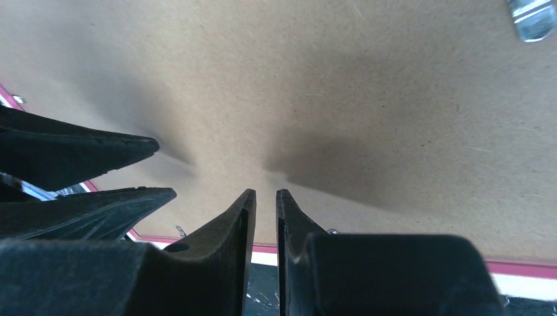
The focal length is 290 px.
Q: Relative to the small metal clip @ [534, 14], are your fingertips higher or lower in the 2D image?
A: lower
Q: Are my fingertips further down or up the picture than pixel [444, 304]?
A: up
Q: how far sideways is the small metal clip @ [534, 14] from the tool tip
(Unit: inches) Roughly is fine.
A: right by 3 inches
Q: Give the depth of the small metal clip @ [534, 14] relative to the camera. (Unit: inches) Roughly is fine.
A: ~3 inches
